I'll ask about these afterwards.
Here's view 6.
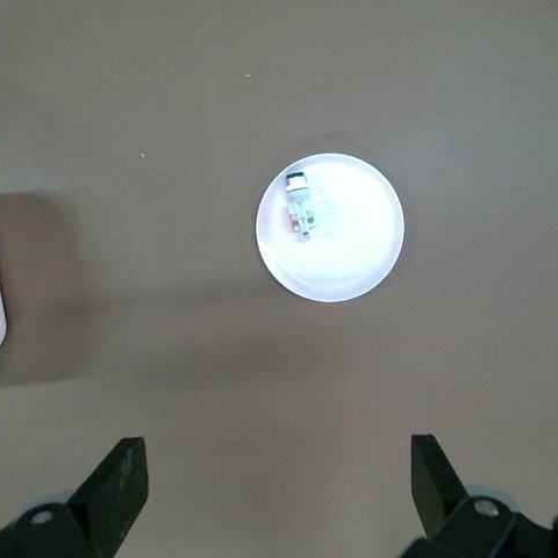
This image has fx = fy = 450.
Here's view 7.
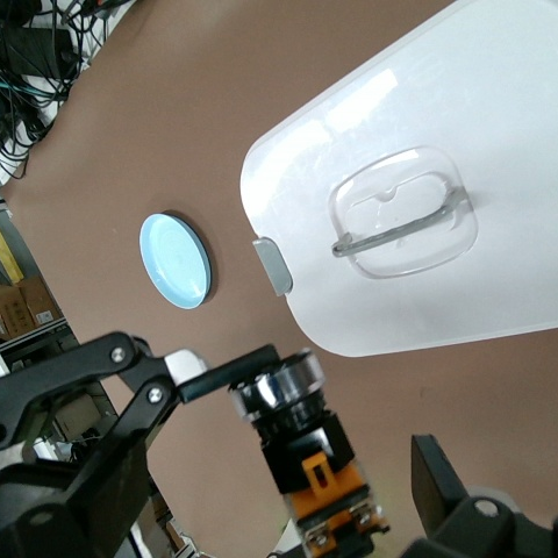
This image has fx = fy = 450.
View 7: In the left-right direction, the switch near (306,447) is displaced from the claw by 1.0 cm to the right.
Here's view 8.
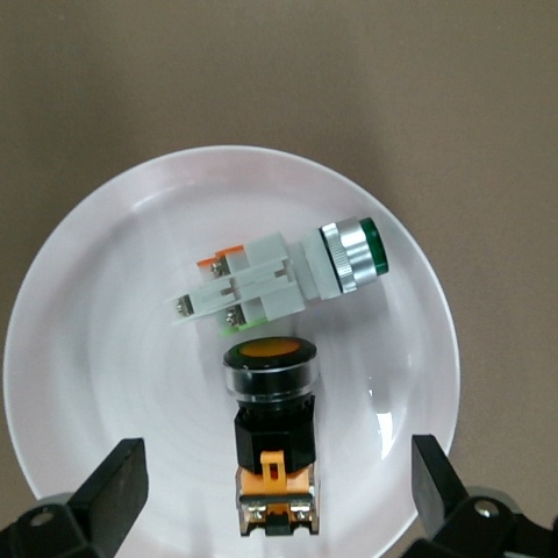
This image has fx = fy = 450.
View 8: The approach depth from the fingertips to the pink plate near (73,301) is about 3.9 cm.
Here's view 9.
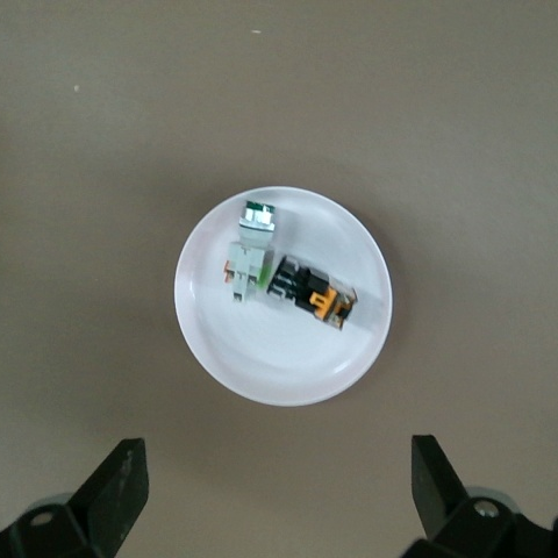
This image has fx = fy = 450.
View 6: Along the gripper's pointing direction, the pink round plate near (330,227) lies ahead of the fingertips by 42.3 cm.
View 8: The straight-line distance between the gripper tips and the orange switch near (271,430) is 1.0 cm.
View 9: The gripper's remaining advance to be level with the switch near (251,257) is 19.5 cm.
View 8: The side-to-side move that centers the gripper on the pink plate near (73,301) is 9.2 cm to the left.
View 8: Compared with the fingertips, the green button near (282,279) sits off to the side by 0.2 cm to the right.
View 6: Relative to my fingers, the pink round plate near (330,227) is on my right.
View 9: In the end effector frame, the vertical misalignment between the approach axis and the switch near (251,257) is 5.6 cm up.
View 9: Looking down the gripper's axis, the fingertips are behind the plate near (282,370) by 23.1 cm.
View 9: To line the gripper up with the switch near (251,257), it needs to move 3.2 cm to the left.
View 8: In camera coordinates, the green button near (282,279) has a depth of 16.1 cm.
